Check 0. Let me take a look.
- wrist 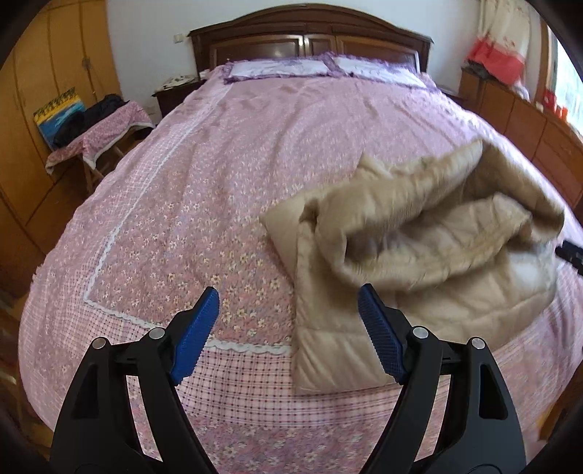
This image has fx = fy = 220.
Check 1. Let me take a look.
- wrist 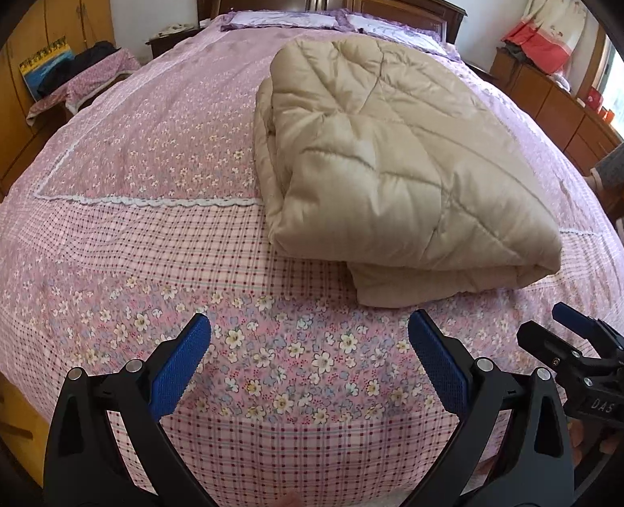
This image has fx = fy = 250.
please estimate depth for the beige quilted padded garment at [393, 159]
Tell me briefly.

Close to 10.2 cm.

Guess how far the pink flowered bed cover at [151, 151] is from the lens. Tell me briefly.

That's 23.9 cm.

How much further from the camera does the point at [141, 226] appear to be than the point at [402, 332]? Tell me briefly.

Around 2.4 cm deeper.

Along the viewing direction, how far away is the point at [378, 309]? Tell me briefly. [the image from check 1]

About 16.3 cm from the camera.

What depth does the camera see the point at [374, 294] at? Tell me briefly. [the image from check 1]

Looks like 14.7 cm.

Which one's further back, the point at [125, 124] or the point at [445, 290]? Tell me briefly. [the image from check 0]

Farther: the point at [125, 124]

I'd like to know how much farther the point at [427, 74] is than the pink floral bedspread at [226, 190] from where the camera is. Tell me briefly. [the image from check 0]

Depth difference is 90.0 cm.

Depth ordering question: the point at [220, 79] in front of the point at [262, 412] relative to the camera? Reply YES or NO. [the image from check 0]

NO

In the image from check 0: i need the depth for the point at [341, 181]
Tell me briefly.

Somewhere near 36.1 cm.

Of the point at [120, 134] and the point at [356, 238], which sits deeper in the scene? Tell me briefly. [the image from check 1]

Looks like the point at [120, 134].

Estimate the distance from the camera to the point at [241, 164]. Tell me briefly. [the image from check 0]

About 41.2 cm from the camera.

